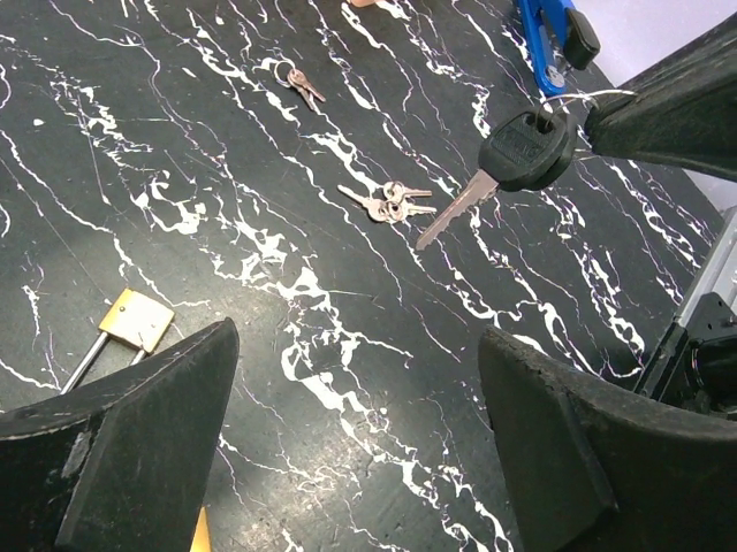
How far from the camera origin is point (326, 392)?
27.9cm

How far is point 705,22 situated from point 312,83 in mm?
453

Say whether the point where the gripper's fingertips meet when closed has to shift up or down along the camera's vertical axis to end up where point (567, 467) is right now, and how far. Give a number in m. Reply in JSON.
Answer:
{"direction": "down", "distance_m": 0.017}

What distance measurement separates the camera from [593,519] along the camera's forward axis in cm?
7.5

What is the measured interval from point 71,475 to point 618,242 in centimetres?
49.0

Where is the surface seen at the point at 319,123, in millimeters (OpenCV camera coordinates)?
(-31, -120, 347)

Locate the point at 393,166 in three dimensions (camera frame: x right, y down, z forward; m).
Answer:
(0.027, -0.090, 0.362)

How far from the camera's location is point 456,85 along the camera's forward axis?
16.86 inches

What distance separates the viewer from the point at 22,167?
0.25m

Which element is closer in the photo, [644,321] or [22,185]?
[22,185]

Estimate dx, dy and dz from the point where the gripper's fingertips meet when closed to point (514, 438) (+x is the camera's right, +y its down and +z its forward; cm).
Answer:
(4.1, 2.2, -3.5)

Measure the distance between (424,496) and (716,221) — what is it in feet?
1.68

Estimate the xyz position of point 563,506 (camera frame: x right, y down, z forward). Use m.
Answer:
(0.039, 0.044, 0.086)

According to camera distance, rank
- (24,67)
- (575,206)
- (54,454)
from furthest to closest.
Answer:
(575,206)
(24,67)
(54,454)

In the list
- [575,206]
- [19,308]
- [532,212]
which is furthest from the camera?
[575,206]

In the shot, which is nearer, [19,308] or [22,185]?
[19,308]

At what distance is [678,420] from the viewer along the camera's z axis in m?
0.07

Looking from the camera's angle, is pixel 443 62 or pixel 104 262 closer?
pixel 104 262

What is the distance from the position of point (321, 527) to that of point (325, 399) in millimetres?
70

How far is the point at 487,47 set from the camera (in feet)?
1.54

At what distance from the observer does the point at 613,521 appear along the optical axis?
0.07m

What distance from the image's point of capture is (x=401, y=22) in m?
0.43

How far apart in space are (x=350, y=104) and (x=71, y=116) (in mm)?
198

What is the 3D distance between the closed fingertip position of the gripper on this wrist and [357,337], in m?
0.15

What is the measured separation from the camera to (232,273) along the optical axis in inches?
11.04

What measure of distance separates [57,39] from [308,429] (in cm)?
29.3

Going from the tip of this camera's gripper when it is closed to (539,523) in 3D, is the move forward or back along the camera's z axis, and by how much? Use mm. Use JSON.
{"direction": "back", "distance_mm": 51}
